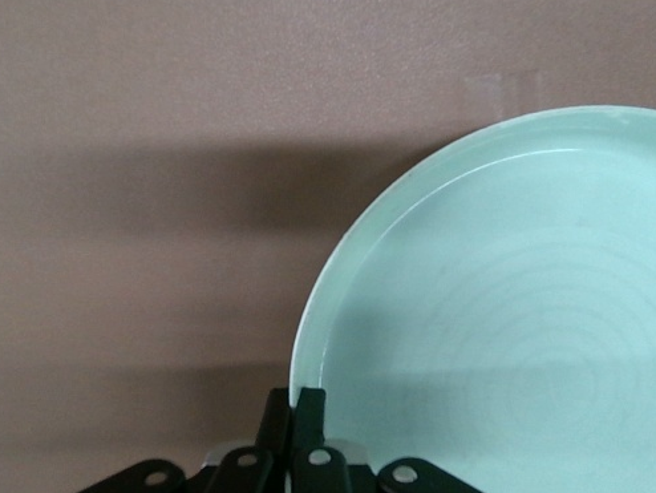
What distance separates pixel (425, 387) from the camera? No need to be exact.
6 inches

Which is more close to camera, pixel (530, 238) or pixel (43, 392)?
pixel (530, 238)

distance pixel (43, 392) and the green plate near (549, 324)
No need to be exact.
7 inches

distance camera the green plate near (549, 324)
No need to be exact.
6 inches

Length of the straight line joining pixel (654, 481) and pixel (425, 387)? No need to be exact.
3 inches

How far is pixel (15, 340) away from pixel (530, 238)? No need to be exact.
7 inches

